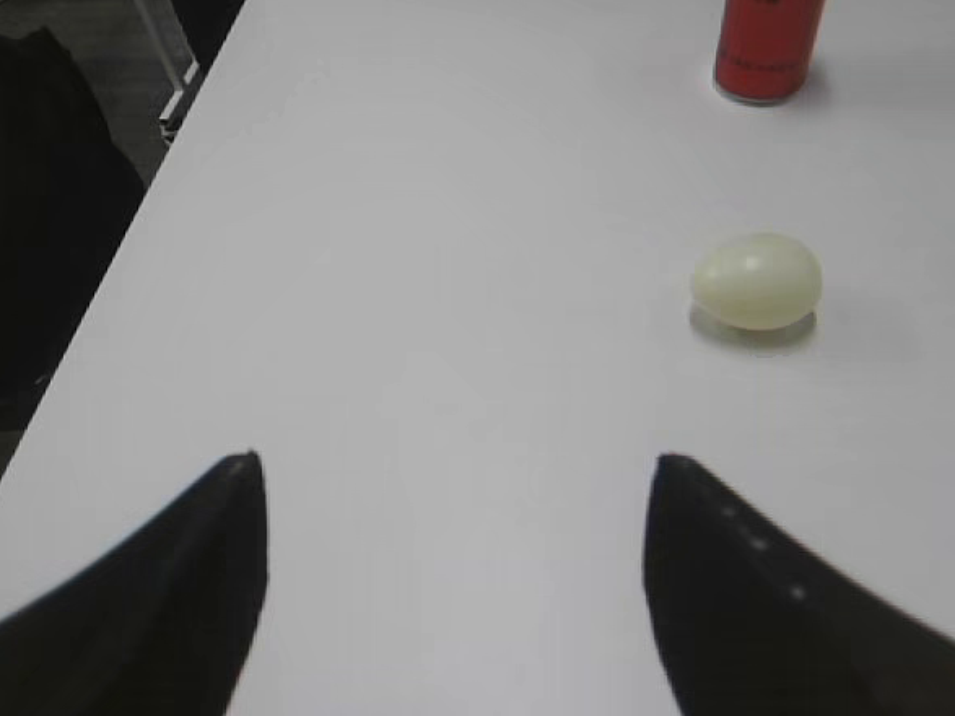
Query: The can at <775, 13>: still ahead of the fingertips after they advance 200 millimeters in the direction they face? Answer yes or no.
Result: Yes.
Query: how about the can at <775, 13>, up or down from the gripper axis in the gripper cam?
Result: Up.
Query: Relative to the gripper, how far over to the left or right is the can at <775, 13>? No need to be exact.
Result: Right: 183 millimeters.
